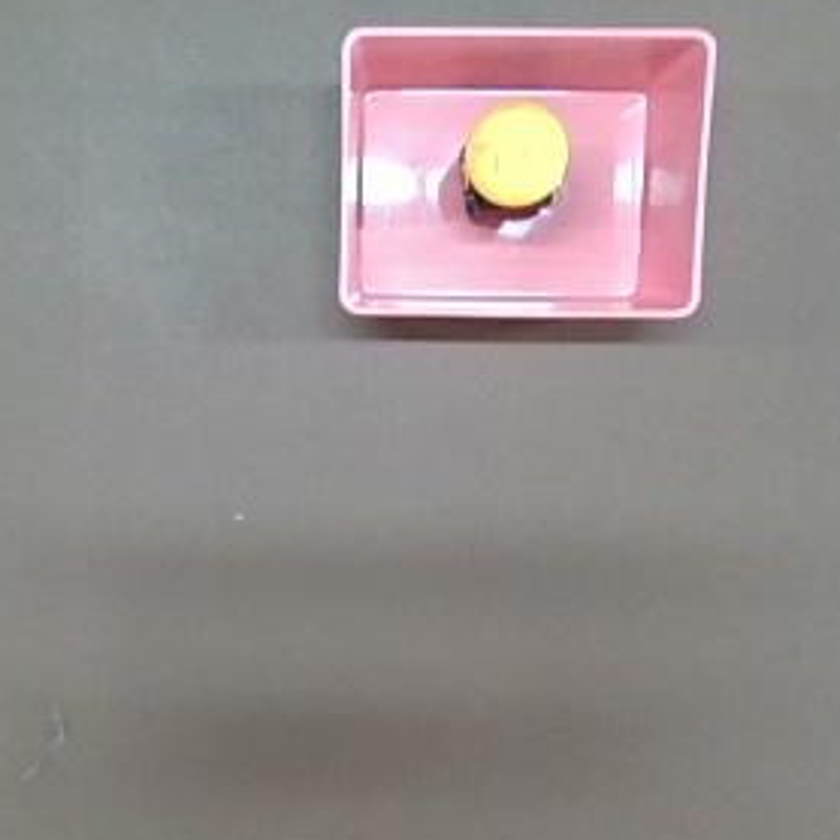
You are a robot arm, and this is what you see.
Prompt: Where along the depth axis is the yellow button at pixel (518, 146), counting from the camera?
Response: about 44.3 cm

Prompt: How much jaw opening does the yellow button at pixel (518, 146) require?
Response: about 4.0 cm

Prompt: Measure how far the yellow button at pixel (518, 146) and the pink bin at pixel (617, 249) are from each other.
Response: about 10.5 cm

